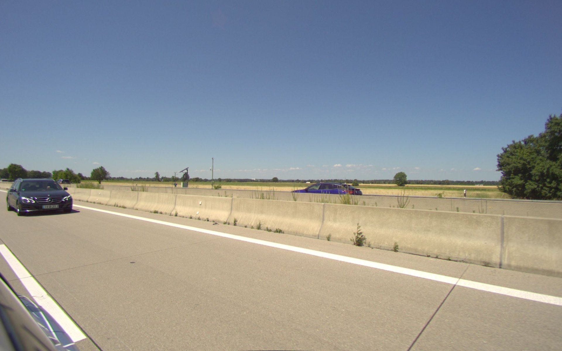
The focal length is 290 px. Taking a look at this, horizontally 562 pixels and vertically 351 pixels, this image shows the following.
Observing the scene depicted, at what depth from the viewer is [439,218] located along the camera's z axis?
216 inches

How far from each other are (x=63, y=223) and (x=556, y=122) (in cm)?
3439

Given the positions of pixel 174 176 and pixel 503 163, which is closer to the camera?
pixel 503 163

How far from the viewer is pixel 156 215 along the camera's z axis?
1163cm

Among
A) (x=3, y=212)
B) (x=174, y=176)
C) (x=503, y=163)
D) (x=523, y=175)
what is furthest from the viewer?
(x=174, y=176)

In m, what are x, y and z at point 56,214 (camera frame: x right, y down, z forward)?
(-9.45, 1.67, 12.51)

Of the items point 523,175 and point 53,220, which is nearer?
point 53,220

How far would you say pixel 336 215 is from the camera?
688 cm

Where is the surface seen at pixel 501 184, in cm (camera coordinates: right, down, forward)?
(2147, 93, 2790)

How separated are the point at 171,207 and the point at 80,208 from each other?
679 cm

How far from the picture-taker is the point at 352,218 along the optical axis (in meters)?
6.57

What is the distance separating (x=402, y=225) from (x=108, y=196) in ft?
52.6

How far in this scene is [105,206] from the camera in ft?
52.4

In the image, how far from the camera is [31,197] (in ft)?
47.0

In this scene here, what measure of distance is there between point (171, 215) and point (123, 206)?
4.69 meters

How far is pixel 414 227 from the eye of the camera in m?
5.76

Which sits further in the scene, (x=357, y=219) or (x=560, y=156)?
(x=560, y=156)

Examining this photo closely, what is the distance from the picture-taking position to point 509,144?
2920 cm

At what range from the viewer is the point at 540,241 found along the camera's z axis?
4540mm

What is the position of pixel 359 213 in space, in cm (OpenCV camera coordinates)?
(185, 85, 656)

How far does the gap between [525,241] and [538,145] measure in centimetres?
2903

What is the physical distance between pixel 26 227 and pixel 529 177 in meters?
34.2

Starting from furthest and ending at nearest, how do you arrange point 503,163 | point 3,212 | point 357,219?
point 503,163, point 3,212, point 357,219
